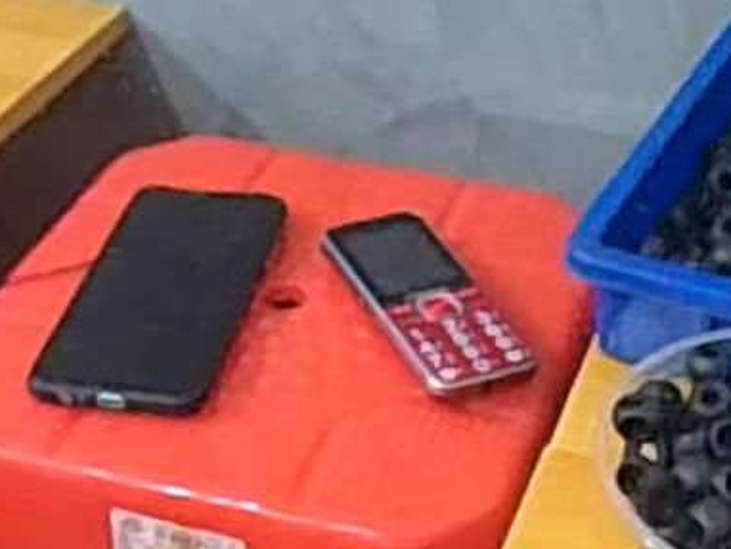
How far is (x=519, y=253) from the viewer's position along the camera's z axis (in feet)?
2.450

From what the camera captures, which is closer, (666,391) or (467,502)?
(666,391)

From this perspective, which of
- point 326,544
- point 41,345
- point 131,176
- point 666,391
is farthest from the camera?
point 131,176

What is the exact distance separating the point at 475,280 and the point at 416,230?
0.166 ft

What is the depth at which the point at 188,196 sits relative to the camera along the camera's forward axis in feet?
2.581

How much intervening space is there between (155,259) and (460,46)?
0.735ft

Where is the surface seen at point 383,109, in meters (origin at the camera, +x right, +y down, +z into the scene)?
(0.011, -0.095, 0.890)

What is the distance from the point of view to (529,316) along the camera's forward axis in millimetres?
707

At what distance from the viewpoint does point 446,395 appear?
65.1 centimetres

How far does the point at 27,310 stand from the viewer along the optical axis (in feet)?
2.319

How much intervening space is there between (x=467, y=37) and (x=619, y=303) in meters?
0.263

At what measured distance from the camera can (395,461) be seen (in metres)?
0.632

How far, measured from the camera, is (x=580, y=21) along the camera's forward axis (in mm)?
810

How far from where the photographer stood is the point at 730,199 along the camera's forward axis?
25.62 inches

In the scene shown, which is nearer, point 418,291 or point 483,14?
point 418,291

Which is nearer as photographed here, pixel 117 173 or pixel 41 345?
pixel 41 345

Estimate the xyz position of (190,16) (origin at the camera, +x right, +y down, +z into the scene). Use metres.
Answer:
(-0.103, -0.152, 0.918)

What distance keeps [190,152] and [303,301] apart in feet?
0.541

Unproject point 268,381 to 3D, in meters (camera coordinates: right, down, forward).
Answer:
(-0.042, 0.047, 0.667)

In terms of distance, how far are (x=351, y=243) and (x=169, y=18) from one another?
0.855 ft

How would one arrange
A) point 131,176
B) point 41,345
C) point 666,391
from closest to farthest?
point 666,391
point 41,345
point 131,176

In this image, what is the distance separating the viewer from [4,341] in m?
0.682

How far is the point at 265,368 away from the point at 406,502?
9.8 centimetres
